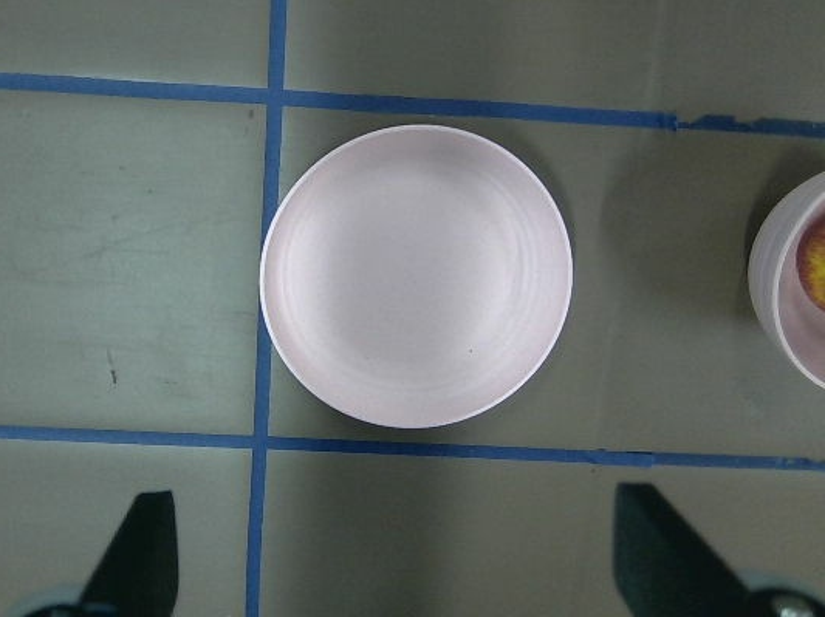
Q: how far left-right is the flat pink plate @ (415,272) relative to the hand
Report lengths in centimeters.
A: Right by 4.2 centimeters
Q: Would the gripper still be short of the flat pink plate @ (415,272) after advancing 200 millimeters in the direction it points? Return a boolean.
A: True
